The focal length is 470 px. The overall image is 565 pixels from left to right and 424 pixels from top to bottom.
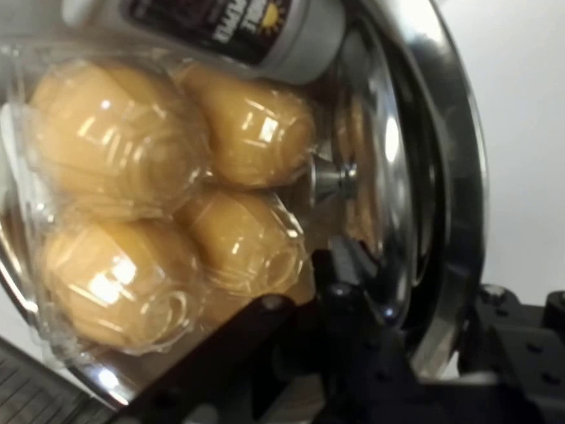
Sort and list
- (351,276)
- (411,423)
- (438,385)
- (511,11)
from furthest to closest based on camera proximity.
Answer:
(511,11) → (351,276) → (438,385) → (411,423)

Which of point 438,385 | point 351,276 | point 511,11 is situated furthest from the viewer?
point 511,11

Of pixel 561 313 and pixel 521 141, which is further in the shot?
pixel 521 141

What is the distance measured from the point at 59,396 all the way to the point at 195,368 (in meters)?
0.276

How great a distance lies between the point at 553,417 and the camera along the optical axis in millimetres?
75

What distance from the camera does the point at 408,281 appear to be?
0.465ft

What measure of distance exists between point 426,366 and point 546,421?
70 mm

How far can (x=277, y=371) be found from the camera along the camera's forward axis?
0.117 meters

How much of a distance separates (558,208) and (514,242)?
5.4cm

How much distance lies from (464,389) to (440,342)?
0.146 feet

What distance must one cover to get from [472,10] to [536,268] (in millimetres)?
265

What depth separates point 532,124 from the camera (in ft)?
1.416

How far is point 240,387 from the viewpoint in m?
0.096

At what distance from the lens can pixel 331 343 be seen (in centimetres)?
10.3

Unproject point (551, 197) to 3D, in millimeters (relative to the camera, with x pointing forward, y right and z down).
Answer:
(452, 258, -14)

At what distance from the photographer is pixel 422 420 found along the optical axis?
0.244ft

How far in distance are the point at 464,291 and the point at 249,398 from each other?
0.214 feet

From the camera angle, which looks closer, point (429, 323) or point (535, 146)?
point (429, 323)

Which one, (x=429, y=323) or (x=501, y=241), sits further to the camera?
(x=501, y=241)

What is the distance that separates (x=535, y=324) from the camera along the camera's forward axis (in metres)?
0.119

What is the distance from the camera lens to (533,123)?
431 mm

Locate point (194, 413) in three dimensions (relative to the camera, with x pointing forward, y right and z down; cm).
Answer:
(8.5, -1.6, 3.6)

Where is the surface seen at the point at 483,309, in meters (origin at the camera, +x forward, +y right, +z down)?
(0.120, 0.051, 0.025)
